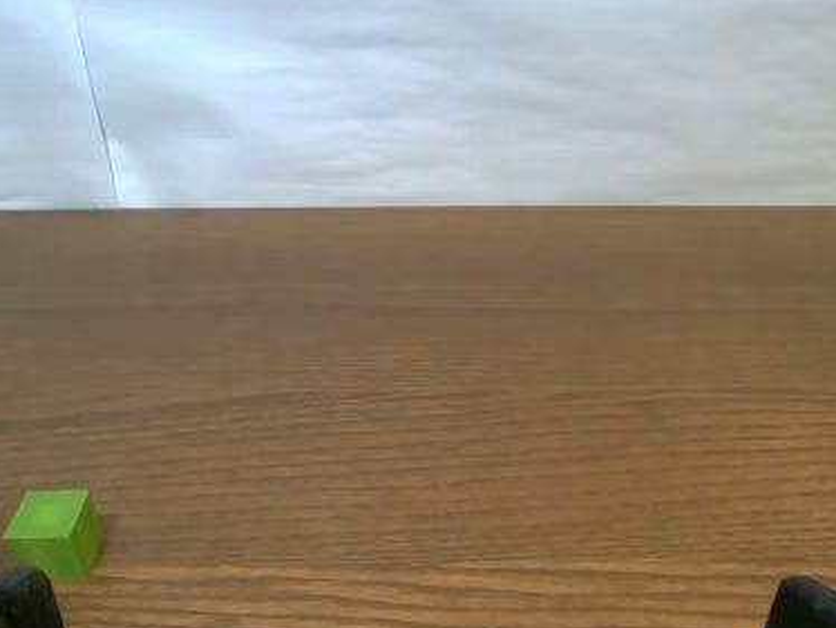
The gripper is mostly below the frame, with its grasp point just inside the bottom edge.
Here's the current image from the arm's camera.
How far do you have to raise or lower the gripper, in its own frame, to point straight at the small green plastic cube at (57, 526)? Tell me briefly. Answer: The gripper should go 11.2 cm down.
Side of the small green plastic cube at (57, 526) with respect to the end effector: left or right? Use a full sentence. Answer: The side of the gripper that the small green plastic cube at (57, 526) is on is the left.
